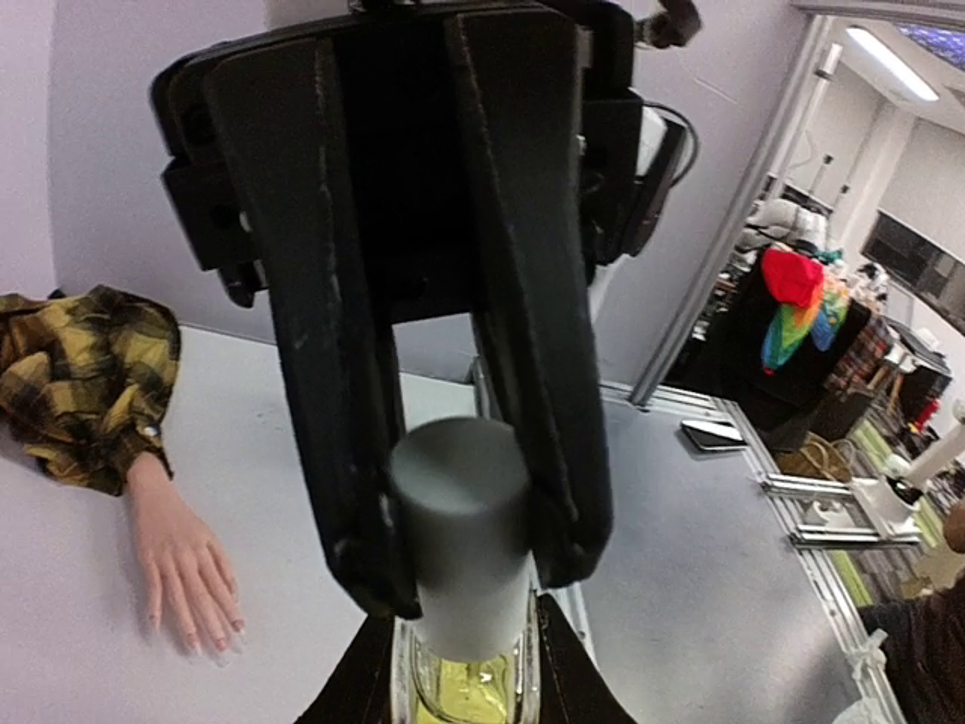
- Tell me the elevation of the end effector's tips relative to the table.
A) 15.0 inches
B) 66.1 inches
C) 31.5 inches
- A
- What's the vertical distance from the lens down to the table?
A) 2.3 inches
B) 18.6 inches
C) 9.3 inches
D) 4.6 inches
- B
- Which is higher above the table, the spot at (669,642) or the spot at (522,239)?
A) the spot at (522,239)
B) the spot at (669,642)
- A
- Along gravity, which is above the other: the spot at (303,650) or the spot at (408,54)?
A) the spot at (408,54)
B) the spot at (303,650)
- A
